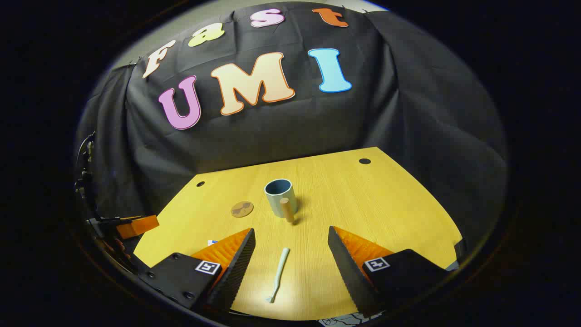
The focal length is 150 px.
* **point <301, 113> depth estimate:** 65 cm
* **camera range to point <327, 92>:** 59 cm
* **depth reading for point <244, 199>:** 50 cm
